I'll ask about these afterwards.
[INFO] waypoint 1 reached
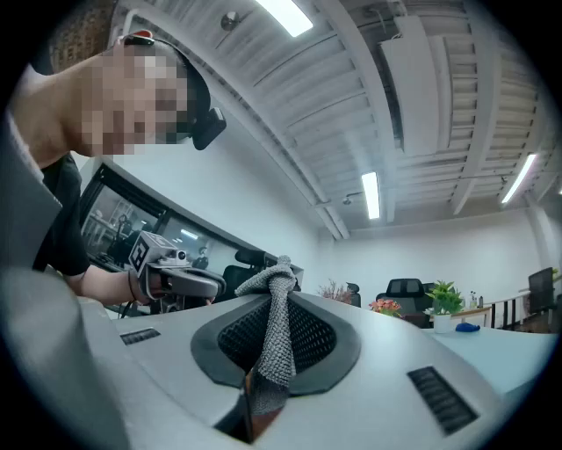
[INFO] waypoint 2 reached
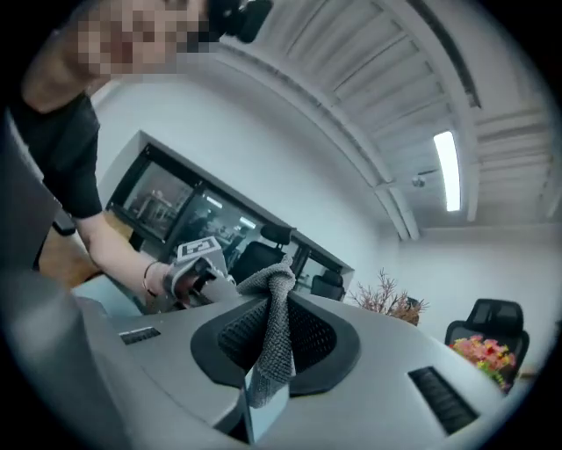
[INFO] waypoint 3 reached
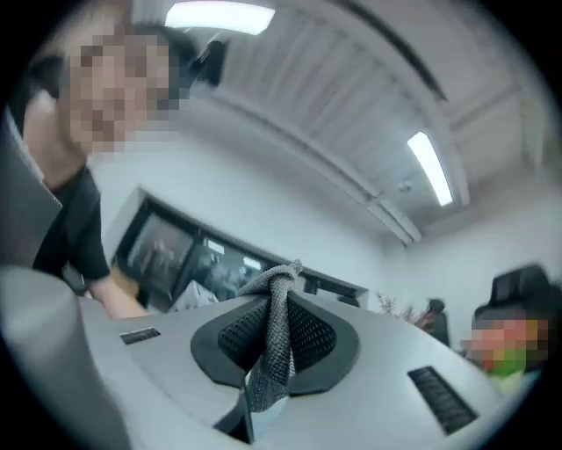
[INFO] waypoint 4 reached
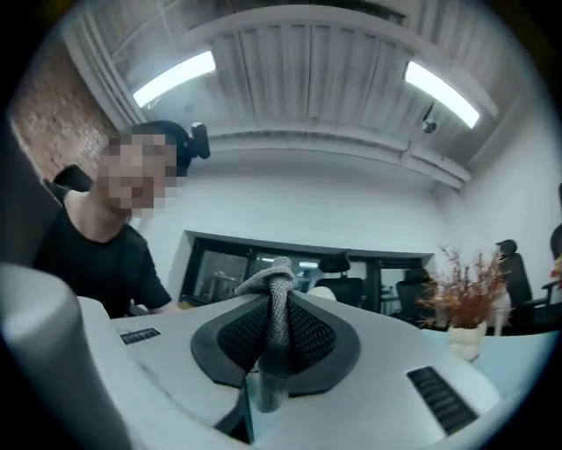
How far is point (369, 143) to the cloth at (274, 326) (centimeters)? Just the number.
230
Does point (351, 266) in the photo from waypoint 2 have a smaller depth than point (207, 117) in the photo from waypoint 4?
nope
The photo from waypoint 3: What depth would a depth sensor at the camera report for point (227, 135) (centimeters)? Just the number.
201
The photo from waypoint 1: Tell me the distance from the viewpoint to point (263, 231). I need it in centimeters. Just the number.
240
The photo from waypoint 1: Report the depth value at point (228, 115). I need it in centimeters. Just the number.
183
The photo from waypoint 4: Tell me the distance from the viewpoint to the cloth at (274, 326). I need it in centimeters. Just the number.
9
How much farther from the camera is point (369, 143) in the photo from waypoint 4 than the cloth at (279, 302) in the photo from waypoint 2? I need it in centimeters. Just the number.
141
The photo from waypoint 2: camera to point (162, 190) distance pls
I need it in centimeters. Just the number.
136
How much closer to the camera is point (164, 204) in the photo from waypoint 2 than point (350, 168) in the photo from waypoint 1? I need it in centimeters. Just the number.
110
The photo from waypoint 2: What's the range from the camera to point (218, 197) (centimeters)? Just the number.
170
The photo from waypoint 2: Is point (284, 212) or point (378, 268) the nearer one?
point (284, 212)
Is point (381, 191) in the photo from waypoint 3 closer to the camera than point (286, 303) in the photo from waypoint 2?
nope
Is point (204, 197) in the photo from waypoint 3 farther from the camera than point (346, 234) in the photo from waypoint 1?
nope
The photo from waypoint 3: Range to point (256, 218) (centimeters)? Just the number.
184
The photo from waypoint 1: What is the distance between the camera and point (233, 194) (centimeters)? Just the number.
193
